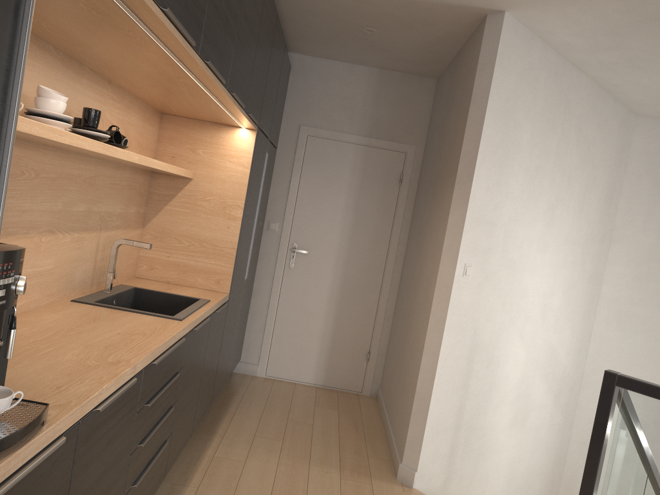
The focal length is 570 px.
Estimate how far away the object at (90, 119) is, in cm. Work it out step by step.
Endpoints: (92, 108), (89, 127)
Real size ≈ 7.4 cm
Size in pixels = √((92 − 89)² + (127 − 108)²) = 19 px
Distance = focal length × real size / size in pixels = 570 × 7.4 / 19 = 222.0 cm
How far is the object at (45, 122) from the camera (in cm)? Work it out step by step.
Endpoints: (24, 115), (71, 128)
Real size ≈ 15.8 cm
Size in pixels = √((71 − 24)² + (128 − 115)²) = 49 px
Distance = focal length × real size / size in pixels = 570 × 15.8 / 49 = 183.8 cm
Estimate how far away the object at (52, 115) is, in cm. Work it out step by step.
Endpoints: (25, 110), (72, 120)
Real size ≈ 15.7 cm
Size in pixels = √((72 − 25)² + (120 − 110)²) = 48 px
Distance = focal length × real size / size in pixels = 570 × 15.7 / 48 = 186.4 cm
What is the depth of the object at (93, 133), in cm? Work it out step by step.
Endpoints: (70, 130), (110, 137)
Real size ≈ 15.5 cm
Size in pixels = √((110 − 70)² + (137 − 130)²) = 41 px
Distance = focal length × real size / size in pixels = 570 × 15.5 / 41 = 215.5 cm
